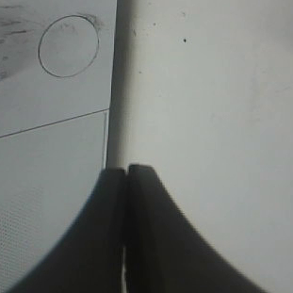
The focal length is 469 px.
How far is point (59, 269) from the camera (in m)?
0.07
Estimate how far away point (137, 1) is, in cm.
27.1
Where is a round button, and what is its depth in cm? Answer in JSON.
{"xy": [69, 46], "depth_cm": 25.1}
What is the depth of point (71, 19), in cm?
24.5
